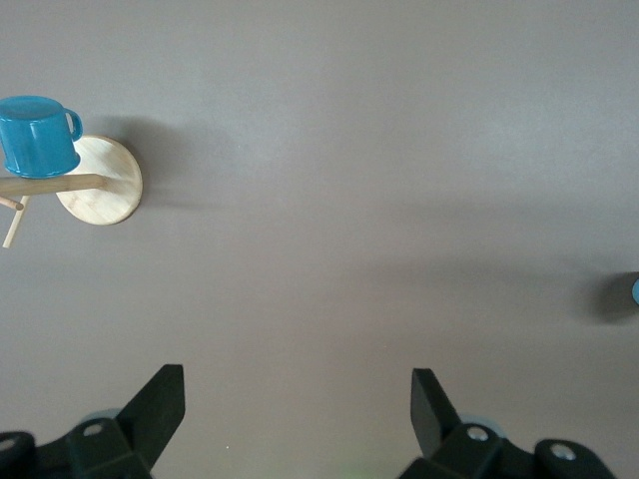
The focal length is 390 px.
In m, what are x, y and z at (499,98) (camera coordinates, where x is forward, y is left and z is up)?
(0.531, -0.245, 0.201)

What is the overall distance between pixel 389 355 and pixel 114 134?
21.01 inches

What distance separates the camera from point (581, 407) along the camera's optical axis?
2.037ft

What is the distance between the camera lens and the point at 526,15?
20.03 inches

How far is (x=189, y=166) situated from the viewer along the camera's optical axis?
0.564 m

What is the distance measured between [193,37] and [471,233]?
0.482 m

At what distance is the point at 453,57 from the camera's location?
20.56 inches

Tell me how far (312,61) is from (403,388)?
1.693 ft

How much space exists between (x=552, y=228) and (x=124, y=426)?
23.83 inches

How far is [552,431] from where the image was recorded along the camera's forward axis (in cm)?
63.1

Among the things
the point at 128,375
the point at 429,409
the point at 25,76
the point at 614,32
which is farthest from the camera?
the point at 128,375

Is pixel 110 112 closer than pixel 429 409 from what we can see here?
No

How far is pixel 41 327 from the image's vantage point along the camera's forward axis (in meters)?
0.626

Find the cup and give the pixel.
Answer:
(636, 291)

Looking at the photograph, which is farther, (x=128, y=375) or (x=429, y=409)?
(x=128, y=375)

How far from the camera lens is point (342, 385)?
0.627m

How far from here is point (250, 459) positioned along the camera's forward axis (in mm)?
662

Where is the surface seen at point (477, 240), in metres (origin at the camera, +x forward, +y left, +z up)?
(0.572, -0.230, 0.004)
